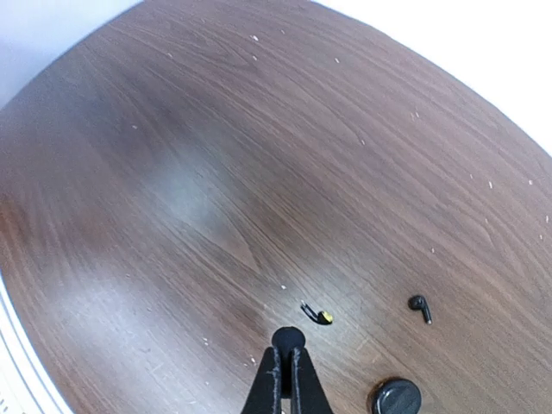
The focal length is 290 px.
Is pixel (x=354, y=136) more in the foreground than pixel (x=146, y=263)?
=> no
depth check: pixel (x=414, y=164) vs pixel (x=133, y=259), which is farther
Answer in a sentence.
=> Between pixel (x=414, y=164) and pixel (x=133, y=259), the more distant from the lens is pixel (x=414, y=164).
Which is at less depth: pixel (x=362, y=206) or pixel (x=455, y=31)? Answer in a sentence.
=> In the comparison between pixel (x=362, y=206) and pixel (x=455, y=31), the closer to the camera is pixel (x=362, y=206).
